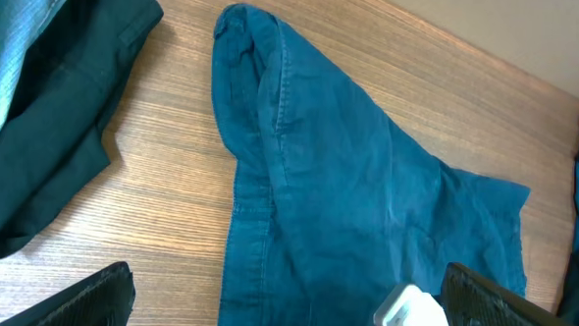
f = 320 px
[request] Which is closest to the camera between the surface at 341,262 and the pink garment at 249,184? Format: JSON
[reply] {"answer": null}
